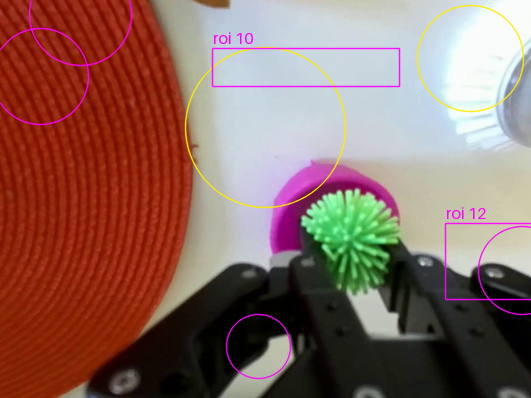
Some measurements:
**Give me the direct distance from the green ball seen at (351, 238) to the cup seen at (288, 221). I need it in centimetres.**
about 5 centimeters

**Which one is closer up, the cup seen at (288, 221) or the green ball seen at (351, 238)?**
the green ball

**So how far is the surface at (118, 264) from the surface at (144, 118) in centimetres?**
about 8 centimeters

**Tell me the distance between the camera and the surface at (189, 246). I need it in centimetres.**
about 22 centimeters

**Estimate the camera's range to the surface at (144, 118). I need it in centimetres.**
about 19 centimeters

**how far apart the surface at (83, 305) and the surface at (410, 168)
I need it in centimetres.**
about 20 centimeters

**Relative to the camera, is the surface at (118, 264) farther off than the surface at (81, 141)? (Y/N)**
Y

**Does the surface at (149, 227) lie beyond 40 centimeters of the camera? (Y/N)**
N

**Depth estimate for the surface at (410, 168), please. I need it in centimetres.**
about 21 centimeters

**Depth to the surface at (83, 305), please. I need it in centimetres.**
about 23 centimeters

